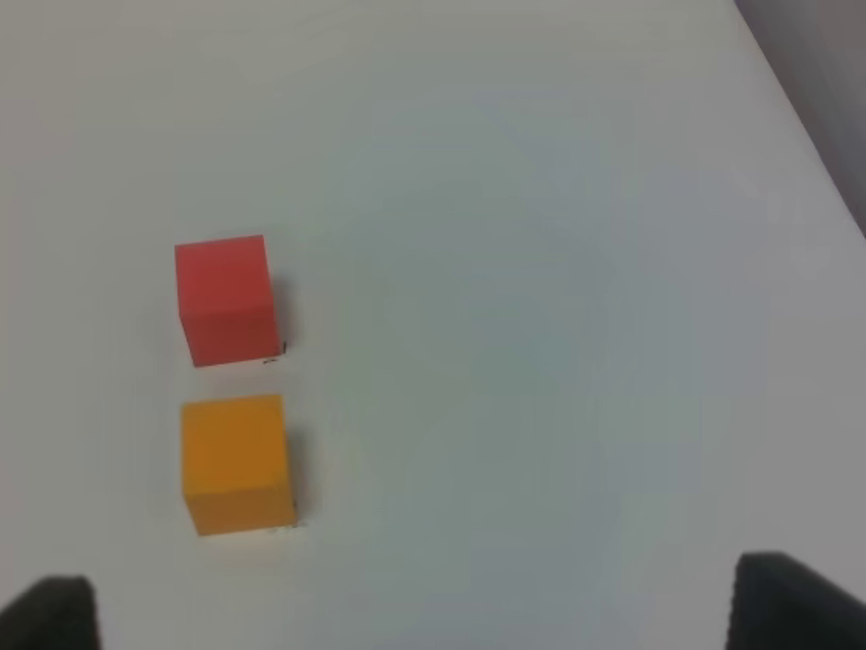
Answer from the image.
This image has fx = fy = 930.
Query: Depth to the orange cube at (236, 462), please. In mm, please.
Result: 354
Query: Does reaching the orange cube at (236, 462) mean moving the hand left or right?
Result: left
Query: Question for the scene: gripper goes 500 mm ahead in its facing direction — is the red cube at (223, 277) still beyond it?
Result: No
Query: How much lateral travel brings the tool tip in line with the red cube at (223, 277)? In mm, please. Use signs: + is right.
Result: -67
